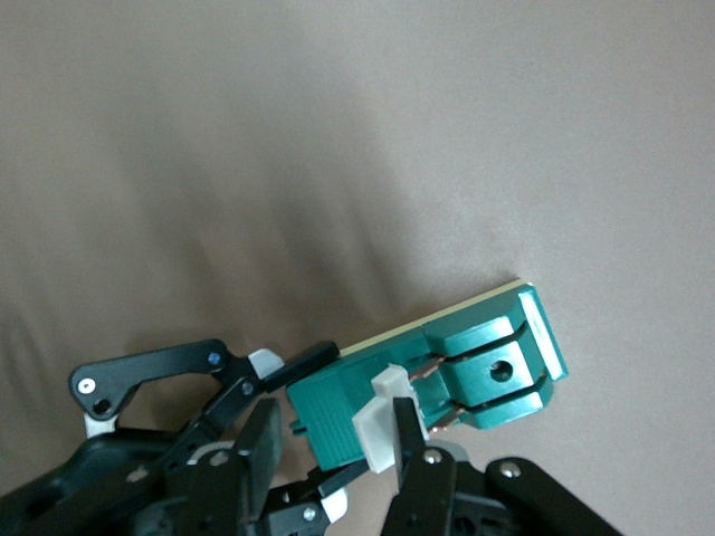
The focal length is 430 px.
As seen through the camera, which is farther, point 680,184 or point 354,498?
point 354,498

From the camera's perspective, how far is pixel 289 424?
0.203 metres

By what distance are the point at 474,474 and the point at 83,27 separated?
0.886ft

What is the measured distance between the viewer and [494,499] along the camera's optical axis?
103 millimetres

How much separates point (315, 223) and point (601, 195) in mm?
138

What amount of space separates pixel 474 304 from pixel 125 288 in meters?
0.179

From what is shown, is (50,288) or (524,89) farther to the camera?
(50,288)

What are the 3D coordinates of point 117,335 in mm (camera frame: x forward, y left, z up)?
(230, 130, -35)

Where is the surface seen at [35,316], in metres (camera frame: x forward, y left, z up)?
(0.233, 0.177, -0.026)

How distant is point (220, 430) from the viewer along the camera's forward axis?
17.8 cm

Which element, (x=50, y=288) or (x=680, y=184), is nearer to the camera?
(x=680, y=184)

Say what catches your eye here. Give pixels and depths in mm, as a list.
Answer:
- load switch (447, 375): 177 mm

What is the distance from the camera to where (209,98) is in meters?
0.217

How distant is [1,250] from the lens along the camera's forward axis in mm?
232

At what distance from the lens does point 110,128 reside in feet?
0.729

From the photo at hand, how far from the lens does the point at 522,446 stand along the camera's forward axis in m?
0.216

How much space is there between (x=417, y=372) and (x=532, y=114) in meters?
0.132

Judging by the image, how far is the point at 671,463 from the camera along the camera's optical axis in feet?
0.690
